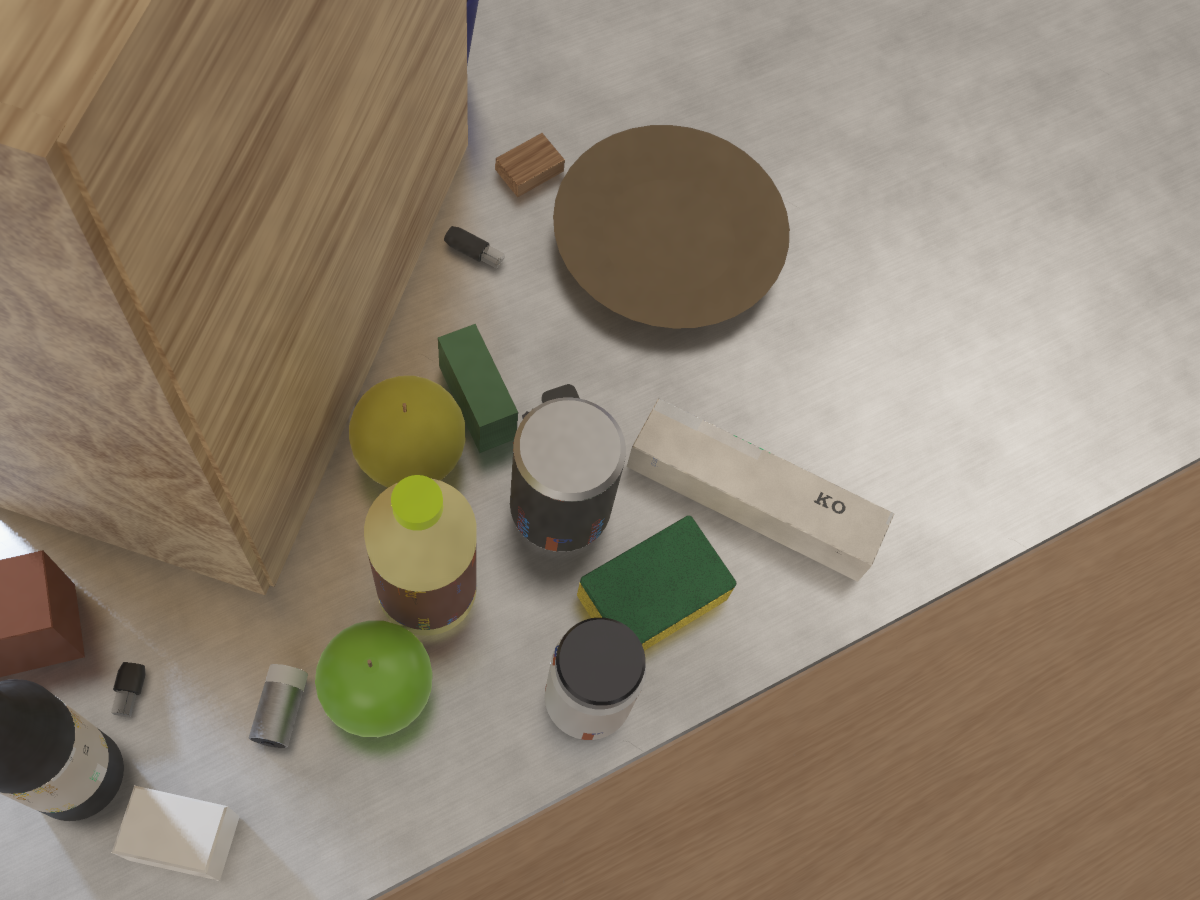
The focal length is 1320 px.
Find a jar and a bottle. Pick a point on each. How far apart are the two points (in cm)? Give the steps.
Jar: at (594, 678), depth ≈ 80.9 cm
Bottle: at (423, 554), depth ≈ 79.4 cm
Offset in the image plane ≈ 12.8 cm
Depth offset = 80.9 - 79.4 = 1.5 cm
Distance = √(offset in the image plane² + depth offset²) = √(12.8² + 1.5²) = 12.9 cm
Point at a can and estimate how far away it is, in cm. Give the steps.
Location: (565, 473)
Opposite edges: (512, 461), (617, 487)
Span in the image = √((617 - 512)² + (487 - 461)²) = 108 px
True span ≈ 7.0 cm
Distance from the camera = focal length × true span / span in the image = 1320 × 7.0 / 108 = 85.6 cm
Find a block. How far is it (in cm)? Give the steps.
Location: (529, 164)
Opposite edges: (503, 179), (555, 150)
Span in the image = √((555 - 503)² + (179 - 150)²) = 60 px
True span ≈ 5.0 cm
Distance from the camera = focal length × true span / span in the image = 1320 × 5.0 / 60 = 110.0 cm
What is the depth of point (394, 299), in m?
1.000
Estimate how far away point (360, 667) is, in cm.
83.5
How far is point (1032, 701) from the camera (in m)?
1.593
